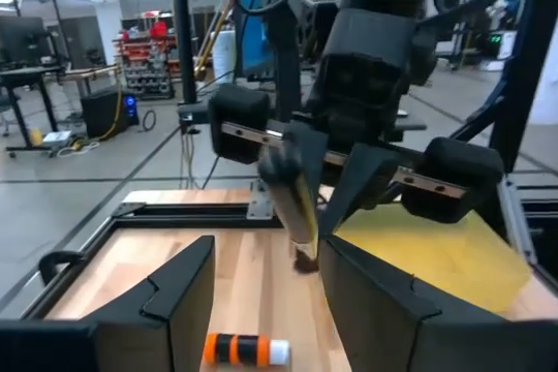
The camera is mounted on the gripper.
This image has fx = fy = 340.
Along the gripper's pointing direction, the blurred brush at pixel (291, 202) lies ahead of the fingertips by 0.027 m.
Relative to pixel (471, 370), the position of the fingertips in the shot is higher.
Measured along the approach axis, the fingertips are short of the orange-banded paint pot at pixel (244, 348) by 0.204 m.
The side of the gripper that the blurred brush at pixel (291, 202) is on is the right.
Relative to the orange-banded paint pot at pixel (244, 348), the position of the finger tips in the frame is higher.
